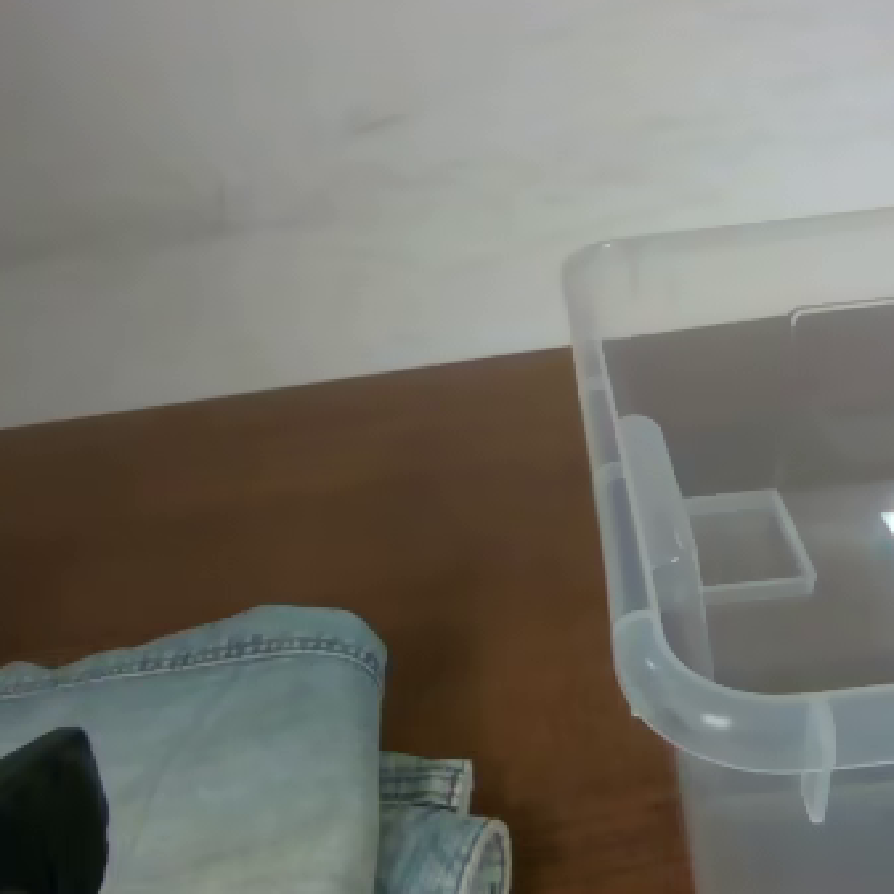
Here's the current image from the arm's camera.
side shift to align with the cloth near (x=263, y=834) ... 76 mm left
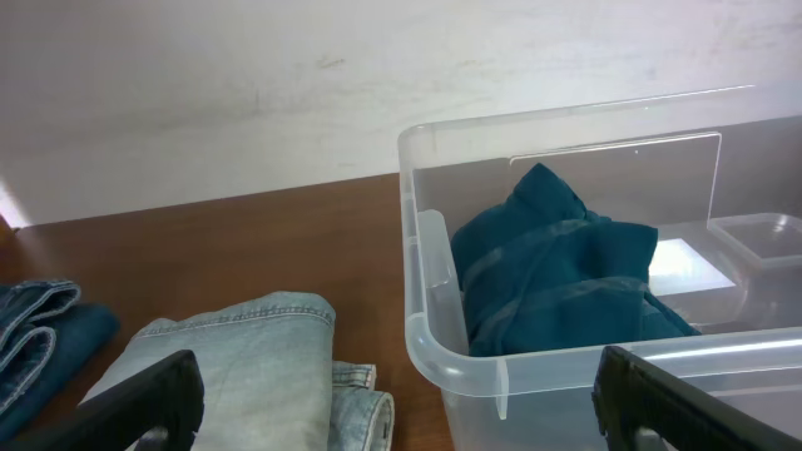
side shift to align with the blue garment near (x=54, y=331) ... 259 mm left
